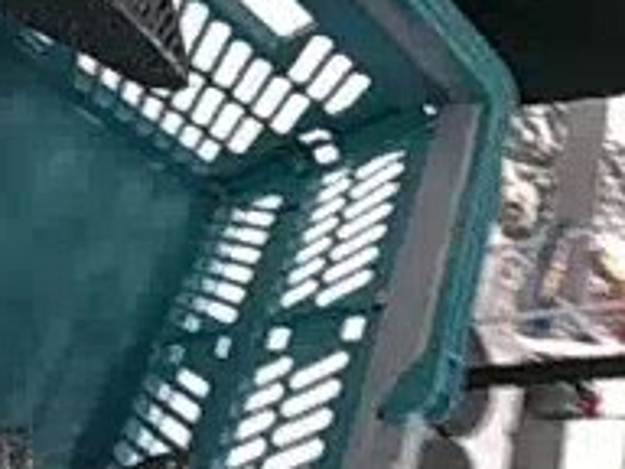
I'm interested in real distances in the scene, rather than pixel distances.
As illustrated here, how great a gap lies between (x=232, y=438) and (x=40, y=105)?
0.228m

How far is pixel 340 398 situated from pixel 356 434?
0.024 m

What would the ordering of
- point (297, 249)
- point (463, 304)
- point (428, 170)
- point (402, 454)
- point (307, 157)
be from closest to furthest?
1. point (402, 454)
2. point (463, 304)
3. point (428, 170)
4. point (297, 249)
5. point (307, 157)

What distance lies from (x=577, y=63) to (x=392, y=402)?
1.057m

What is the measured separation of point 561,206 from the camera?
2.324m

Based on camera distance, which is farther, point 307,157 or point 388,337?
point 307,157

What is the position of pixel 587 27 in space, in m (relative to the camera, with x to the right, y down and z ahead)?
(0.450, -0.344, 1.114)

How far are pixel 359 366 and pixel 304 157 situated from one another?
0.176 meters

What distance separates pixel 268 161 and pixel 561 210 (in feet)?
6.726

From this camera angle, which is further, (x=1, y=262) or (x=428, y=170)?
(x=1, y=262)

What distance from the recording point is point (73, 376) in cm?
43.1

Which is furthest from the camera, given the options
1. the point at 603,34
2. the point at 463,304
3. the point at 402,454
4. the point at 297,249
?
the point at 603,34

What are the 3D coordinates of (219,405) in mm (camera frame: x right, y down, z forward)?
(-44, 85, 366)

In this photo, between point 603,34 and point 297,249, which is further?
point 603,34

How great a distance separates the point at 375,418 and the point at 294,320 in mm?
97

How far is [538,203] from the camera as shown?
242.9 cm

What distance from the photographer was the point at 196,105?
43.3 cm

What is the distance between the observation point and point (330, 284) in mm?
354

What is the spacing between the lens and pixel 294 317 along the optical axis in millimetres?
364

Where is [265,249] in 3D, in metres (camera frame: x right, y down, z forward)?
(-0.025, 0.009, 0.420)

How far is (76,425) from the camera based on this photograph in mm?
427

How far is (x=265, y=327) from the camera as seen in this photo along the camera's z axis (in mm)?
379

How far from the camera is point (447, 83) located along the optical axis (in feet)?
1.116
